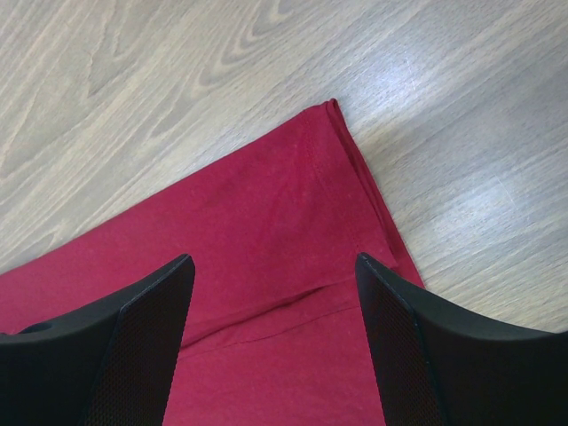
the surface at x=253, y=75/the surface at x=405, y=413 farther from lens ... the surface at x=253, y=75
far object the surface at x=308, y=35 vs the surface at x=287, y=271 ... the surface at x=287, y=271
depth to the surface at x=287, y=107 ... 240 millimetres
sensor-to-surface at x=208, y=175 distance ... 264 millimetres
